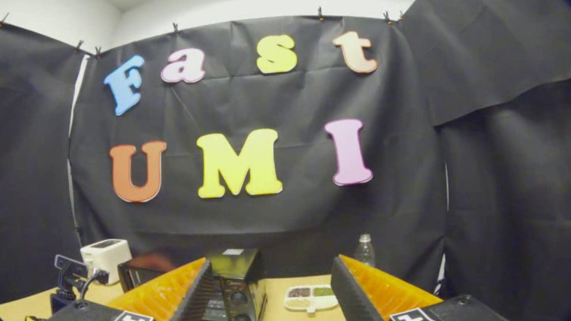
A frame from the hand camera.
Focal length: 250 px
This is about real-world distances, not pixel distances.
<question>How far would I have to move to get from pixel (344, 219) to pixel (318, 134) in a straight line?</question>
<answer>About 16.3 inches.</answer>
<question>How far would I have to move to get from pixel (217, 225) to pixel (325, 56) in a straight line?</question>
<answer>About 40.5 inches.</answer>
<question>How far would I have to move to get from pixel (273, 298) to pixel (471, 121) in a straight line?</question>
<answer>About 40.6 inches.</answer>
